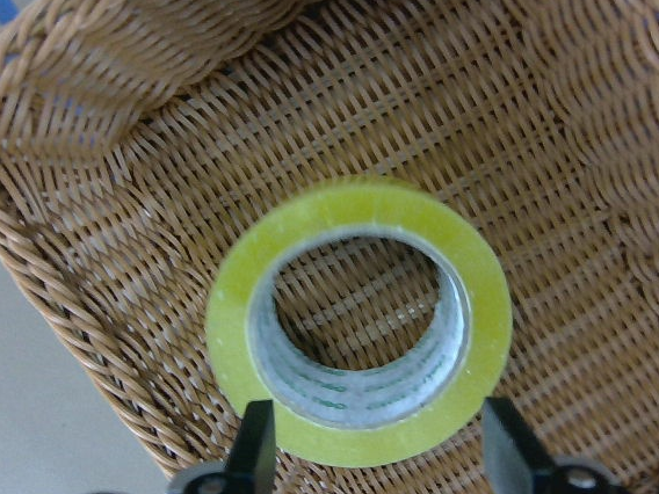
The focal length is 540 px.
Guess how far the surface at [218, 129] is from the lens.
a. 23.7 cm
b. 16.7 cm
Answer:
a
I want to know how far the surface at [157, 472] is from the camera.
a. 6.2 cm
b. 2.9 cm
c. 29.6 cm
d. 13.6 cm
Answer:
c
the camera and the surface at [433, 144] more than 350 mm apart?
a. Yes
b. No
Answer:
b
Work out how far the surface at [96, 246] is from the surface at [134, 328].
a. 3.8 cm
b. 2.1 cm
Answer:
a
